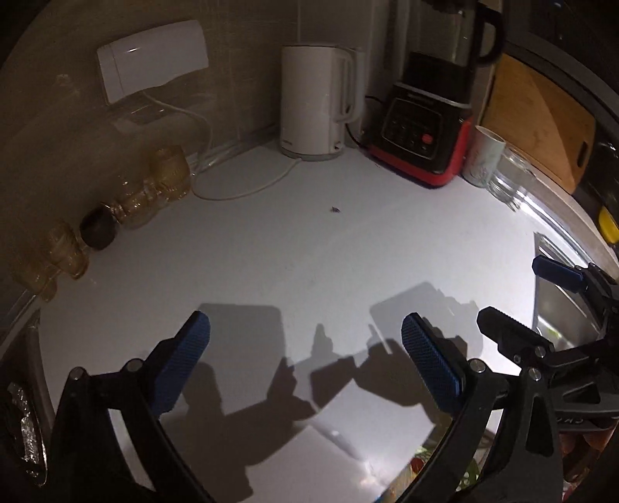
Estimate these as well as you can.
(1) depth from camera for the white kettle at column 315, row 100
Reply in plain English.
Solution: Seen from the camera, the white kettle at column 315, row 100 lies at a depth of 15.2 inches.
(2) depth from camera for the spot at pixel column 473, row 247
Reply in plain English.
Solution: Seen from the camera, the spot at pixel column 473, row 247 lies at a depth of 13.2 inches.
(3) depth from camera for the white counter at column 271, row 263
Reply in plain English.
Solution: Seen from the camera, the white counter at column 271, row 263 lies at a depth of 12.2 inches.
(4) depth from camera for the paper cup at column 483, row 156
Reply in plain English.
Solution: Seen from the camera, the paper cup at column 483, row 156 lies at a depth of 15.8 inches.
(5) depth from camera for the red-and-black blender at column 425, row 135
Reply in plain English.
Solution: Seen from the camera, the red-and-black blender at column 425, row 135 lies at a depth of 14.8 inches.
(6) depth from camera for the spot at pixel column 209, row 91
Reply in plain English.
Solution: Seen from the camera, the spot at pixel column 209, row 91 lies at a depth of 14.6 inches.
